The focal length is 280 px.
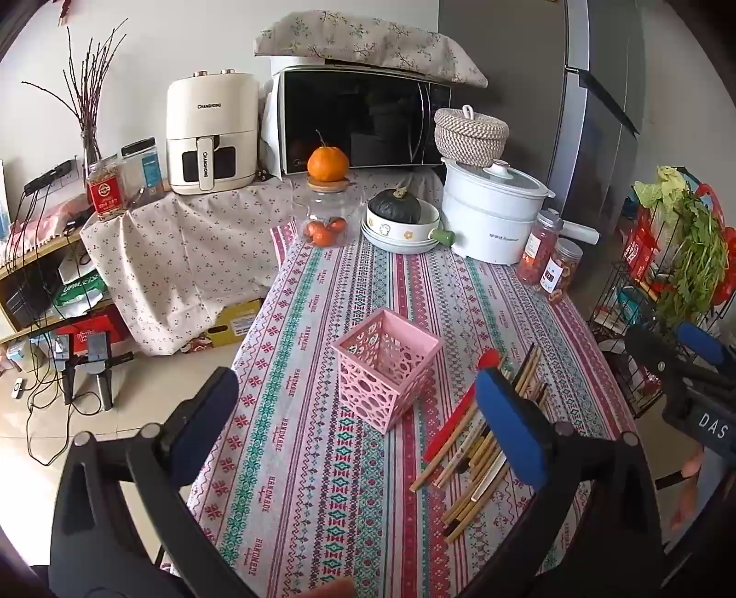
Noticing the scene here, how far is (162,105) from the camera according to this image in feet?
1.776

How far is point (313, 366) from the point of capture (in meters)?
0.344

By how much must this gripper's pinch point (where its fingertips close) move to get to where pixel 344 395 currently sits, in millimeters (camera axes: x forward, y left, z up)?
(159, 12, -79)

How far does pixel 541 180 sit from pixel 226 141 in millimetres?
799

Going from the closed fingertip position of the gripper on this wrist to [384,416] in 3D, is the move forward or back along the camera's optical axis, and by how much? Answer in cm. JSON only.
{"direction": "forward", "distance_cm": 12.2}

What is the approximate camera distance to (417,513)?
0.658ft

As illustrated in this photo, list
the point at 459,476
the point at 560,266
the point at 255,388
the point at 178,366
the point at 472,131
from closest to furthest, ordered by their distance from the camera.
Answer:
the point at 459,476 → the point at 255,388 → the point at 560,266 → the point at 472,131 → the point at 178,366

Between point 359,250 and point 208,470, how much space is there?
0.459 metres

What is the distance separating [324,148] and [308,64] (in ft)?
0.675

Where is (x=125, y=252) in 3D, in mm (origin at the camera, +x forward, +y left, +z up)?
(501, 541, 87)

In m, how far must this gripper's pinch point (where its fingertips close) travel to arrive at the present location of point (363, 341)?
0.151

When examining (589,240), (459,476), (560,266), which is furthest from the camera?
(589,240)

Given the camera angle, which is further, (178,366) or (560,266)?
(178,366)

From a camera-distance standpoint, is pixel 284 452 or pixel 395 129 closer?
pixel 284 452

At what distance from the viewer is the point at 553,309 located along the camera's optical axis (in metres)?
0.444

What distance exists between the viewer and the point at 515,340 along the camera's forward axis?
386 millimetres

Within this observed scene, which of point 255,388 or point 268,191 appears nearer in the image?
point 255,388

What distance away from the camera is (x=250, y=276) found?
725 mm

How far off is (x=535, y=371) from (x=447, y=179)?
39.7 centimetres

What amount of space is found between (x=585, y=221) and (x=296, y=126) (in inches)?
35.97

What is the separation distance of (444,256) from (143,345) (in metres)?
0.812

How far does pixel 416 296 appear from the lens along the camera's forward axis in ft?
1.508

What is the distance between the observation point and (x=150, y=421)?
1.688 ft

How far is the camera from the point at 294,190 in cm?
64.9

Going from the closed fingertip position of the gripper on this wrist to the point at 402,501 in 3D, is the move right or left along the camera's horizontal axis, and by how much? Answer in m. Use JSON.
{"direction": "right", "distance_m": 0.045}

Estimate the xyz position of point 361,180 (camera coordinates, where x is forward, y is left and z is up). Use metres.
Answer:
(0.703, -0.015, 0.286)

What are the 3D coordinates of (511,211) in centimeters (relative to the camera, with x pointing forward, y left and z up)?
(45.0, -28.6, 14.3)
